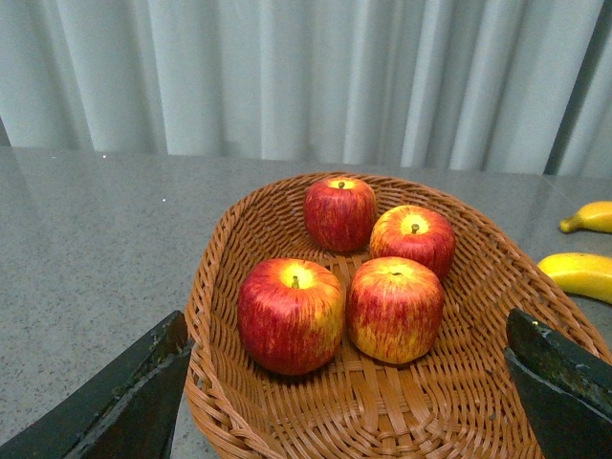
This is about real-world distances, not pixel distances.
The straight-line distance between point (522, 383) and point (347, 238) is 26.3cm.
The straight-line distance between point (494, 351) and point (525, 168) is 49.5cm.
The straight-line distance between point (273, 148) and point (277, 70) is 12.5cm.
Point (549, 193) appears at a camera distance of 57.2cm.
